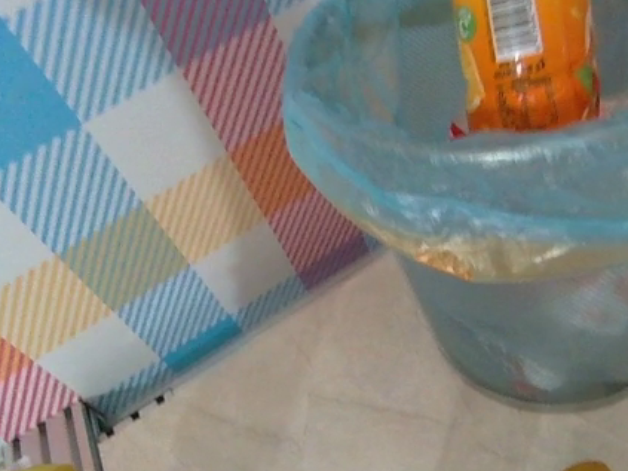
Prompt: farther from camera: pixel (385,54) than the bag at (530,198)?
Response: yes

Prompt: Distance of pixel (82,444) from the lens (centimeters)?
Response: That's 58.0 centimeters.

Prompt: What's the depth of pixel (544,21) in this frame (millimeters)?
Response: The camera is 285 millimeters from pixel (544,21).

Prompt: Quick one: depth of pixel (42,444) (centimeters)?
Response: About 59.7 centimeters from the camera.

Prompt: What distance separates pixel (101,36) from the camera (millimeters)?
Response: The camera is 451 millimeters from pixel (101,36).

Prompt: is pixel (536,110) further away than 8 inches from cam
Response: yes

